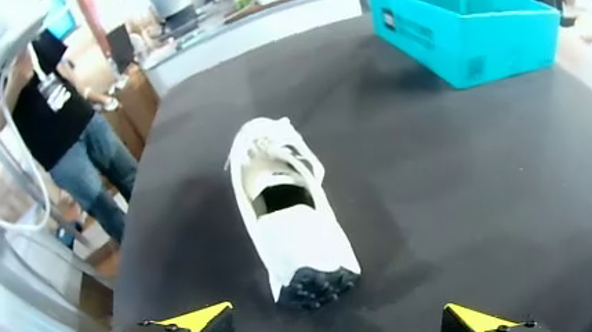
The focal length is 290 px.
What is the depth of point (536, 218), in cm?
28.5
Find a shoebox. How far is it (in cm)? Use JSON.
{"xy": [476, 33], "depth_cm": 37.6}
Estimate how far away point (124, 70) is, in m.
1.407
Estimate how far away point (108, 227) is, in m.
0.964
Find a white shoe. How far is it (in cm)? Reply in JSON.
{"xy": [301, 244], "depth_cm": 22.2}
